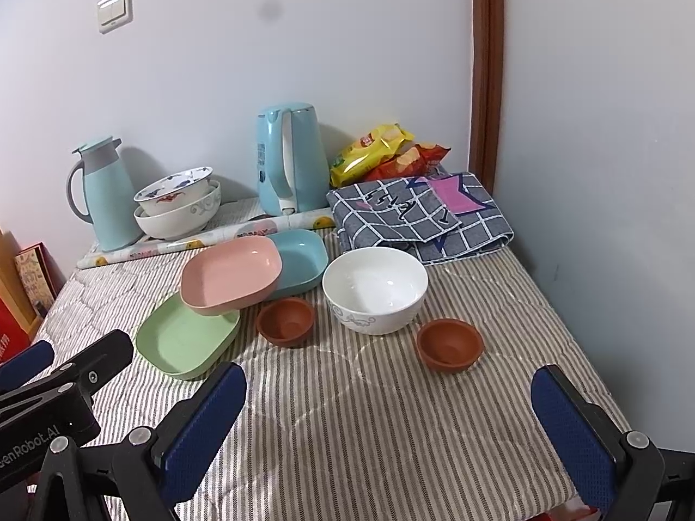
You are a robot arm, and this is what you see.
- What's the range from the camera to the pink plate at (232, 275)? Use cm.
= 43.7
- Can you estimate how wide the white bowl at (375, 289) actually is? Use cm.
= 11.8
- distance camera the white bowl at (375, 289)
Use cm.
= 43.1
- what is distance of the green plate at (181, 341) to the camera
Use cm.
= 37.5
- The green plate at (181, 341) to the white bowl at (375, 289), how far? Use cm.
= 27.2
